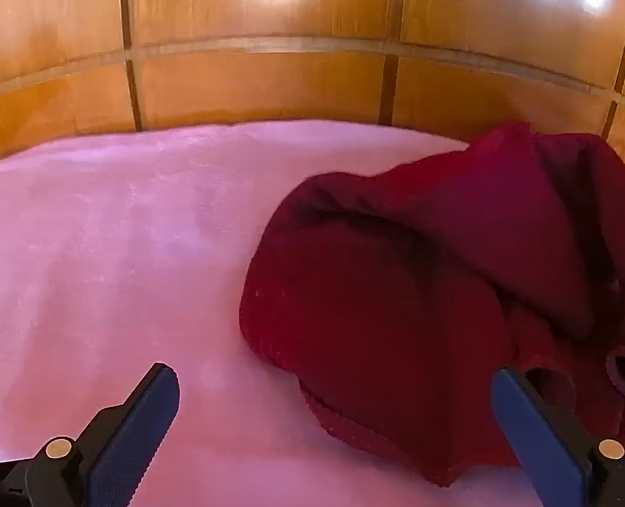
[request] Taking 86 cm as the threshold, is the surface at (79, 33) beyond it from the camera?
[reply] no
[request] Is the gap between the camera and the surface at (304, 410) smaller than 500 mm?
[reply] yes
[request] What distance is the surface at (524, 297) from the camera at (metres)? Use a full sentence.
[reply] The surface at (524, 297) sits 0.205 m from the camera.
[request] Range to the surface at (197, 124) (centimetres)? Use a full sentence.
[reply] The estimated depth of the surface at (197, 124) from the camera is 55.2 cm.
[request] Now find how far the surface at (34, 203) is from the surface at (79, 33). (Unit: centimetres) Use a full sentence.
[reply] The actual distance between the surface at (79, 33) and the surface at (34, 203) is close to 29.9 cm.
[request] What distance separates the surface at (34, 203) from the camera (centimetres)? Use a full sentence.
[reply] The surface at (34, 203) appears at a camera distance of 37.1 cm.
